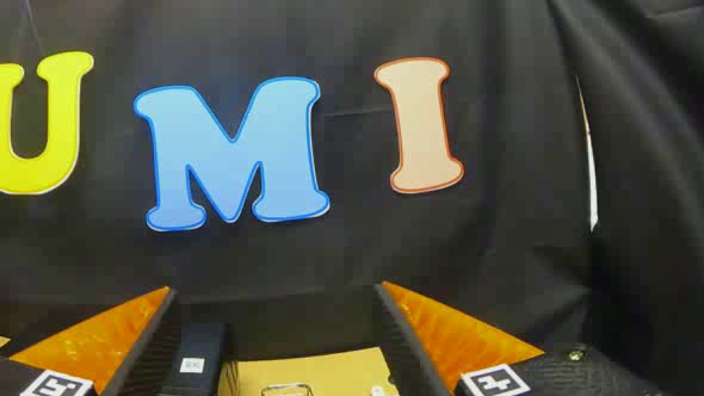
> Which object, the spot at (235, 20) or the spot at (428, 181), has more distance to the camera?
spot at (428, 181)
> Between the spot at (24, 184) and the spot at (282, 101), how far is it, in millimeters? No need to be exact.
559
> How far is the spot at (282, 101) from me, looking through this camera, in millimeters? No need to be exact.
681
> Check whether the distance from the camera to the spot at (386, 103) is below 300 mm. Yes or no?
No
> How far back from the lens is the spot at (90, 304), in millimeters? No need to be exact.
618
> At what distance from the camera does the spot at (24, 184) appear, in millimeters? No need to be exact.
547
